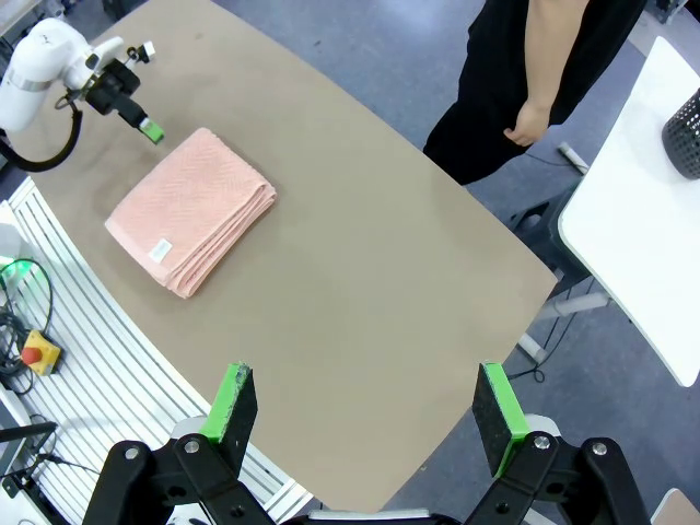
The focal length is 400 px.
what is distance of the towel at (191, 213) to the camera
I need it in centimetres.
Approximately 61.6 centimeters.
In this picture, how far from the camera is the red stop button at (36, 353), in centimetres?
Approximately 63.1 centimeters.
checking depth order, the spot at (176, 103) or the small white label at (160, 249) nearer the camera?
The small white label at (160, 249).
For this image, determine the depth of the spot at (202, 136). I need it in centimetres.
Approximately 65.5 centimeters.
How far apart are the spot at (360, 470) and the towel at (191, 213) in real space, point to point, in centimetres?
Approximately 51.4 centimeters.
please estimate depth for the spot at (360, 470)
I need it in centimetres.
Approximately 60.7 centimeters.
